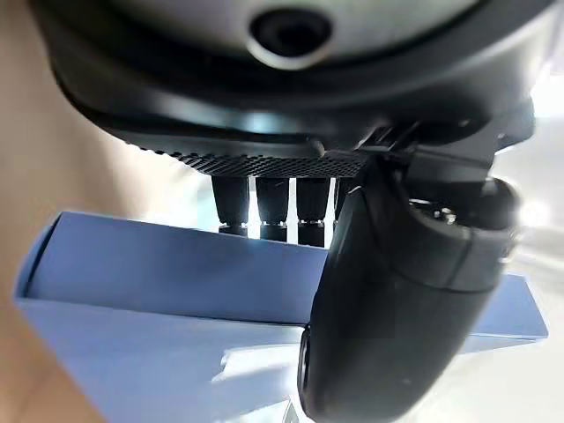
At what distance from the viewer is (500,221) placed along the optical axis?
0.183ft

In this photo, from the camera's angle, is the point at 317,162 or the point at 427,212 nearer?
the point at 427,212

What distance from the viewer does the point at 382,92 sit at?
5.1 cm

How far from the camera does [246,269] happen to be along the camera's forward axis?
0.112 metres

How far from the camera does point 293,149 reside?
0.213 ft

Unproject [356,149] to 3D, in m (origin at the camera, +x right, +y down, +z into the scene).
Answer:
(0.016, -0.018, 0.066)

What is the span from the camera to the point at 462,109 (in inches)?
2.08

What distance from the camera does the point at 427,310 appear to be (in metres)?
0.062

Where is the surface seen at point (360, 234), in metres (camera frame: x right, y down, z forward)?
(0.017, 0.003, 0.067)

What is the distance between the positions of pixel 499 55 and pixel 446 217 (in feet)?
0.099

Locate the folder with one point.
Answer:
(151, 292)

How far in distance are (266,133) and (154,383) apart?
149mm

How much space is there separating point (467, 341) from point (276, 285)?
10.0cm

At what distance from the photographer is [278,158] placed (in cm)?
7.6

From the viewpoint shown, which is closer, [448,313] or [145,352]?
[448,313]

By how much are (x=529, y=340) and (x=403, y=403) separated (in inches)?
4.48

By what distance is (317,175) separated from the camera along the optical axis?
0.094m

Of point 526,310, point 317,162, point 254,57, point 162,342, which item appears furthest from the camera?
point 526,310
